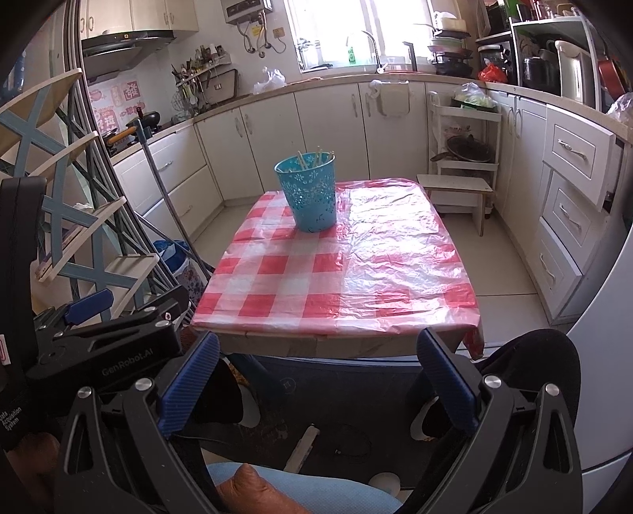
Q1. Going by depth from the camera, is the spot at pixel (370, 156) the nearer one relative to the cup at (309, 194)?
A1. no

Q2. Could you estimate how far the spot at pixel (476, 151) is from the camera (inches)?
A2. Close to 39.1 in.

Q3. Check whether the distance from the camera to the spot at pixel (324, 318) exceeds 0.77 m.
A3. no

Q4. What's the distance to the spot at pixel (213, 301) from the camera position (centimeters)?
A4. I'd say 43.6 cm.

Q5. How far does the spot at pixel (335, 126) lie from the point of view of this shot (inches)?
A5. 49.3 in from the camera.

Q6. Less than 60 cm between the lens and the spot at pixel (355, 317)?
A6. yes

